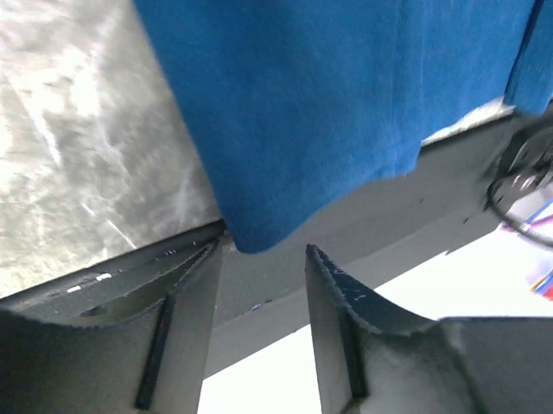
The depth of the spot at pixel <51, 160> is 0.098 m.
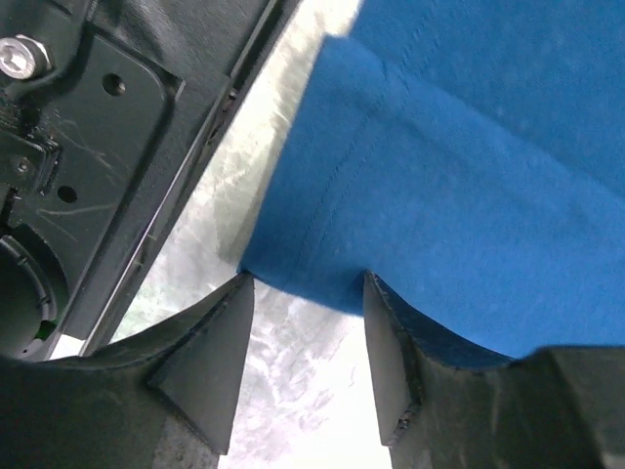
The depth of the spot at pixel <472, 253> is 0.152 m.
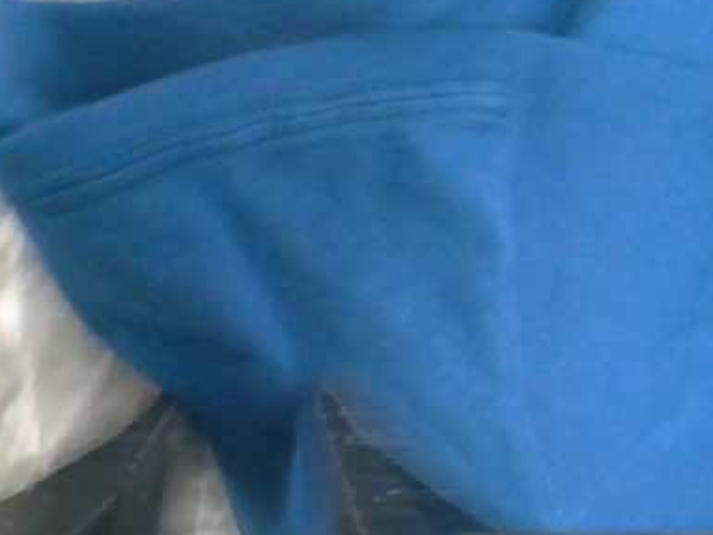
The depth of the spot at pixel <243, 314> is 0.144 m.
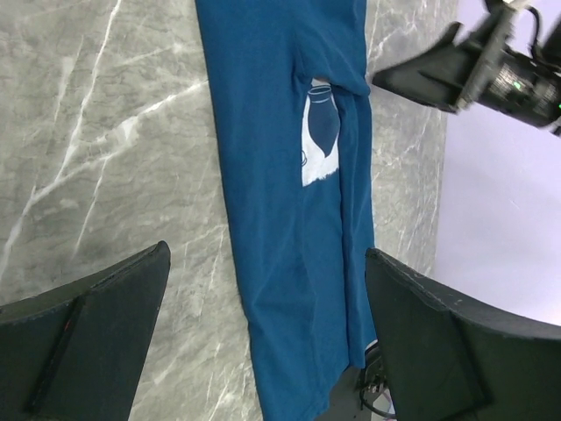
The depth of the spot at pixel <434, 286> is 0.099 m.
